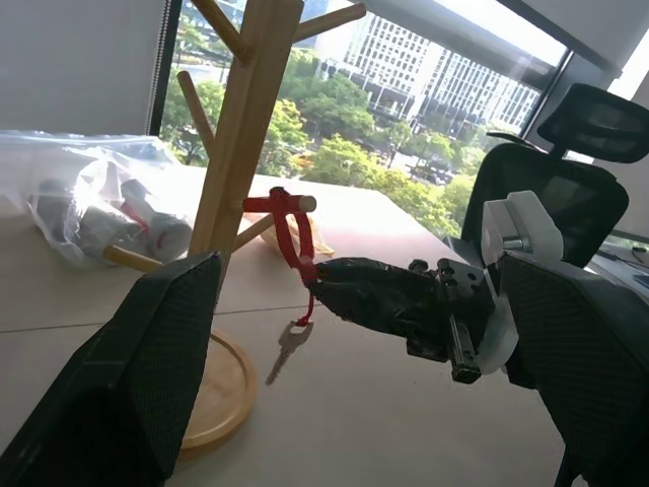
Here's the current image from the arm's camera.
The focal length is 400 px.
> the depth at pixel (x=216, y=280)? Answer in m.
0.102 m
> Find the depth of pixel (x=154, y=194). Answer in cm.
50.7 cm
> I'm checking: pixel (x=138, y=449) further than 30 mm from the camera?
Yes
